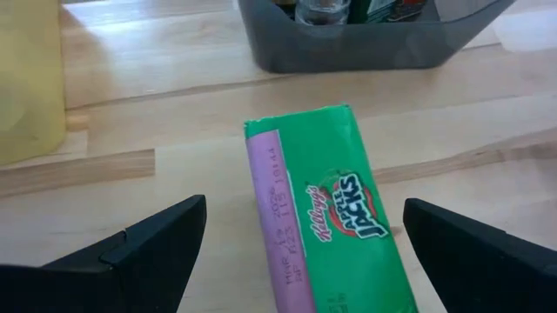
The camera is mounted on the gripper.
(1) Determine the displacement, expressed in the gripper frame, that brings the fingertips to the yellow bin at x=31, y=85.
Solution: 190 mm to the left; 37 mm up; 110 mm forward.
